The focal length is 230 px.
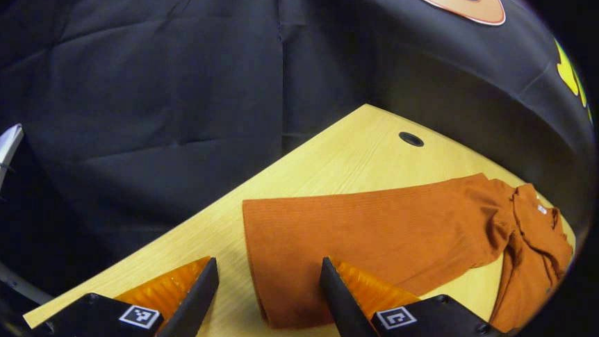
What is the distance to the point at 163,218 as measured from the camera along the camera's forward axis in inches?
21.04

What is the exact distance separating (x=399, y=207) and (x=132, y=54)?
0.57 meters

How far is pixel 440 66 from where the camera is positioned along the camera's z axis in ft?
1.17

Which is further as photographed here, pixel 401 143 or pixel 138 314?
pixel 401 143

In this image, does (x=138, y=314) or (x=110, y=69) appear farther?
(x=110, y=69)

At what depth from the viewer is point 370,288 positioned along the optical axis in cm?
10.2

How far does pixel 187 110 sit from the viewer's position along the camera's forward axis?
44.4 centimetres

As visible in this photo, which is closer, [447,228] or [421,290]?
[421,290]

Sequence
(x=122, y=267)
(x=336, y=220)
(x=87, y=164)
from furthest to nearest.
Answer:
(x=87, y=164)
(x=336, y=220)
(x=122, y=267)

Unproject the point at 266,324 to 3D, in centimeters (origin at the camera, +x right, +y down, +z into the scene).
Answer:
(-1.7, 11.1, 10.7)

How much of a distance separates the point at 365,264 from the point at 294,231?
66 millimetres

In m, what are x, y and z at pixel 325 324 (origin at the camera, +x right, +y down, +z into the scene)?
(0.021, 0.113, 0.109)

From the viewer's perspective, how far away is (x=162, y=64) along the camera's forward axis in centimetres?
36.2

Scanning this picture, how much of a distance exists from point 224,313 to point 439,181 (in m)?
0.32

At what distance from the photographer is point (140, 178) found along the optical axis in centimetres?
45.6

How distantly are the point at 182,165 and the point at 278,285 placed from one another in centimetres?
47.1

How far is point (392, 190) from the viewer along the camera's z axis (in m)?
0.23

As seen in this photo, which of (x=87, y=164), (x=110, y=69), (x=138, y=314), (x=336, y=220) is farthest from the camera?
(x=87, y=164)

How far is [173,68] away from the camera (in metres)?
0.38

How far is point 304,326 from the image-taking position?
10.7cm

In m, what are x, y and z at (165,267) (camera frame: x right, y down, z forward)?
(-0.095, 0.081, 0.124)

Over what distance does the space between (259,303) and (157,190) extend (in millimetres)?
509

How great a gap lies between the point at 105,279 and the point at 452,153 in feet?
1.86
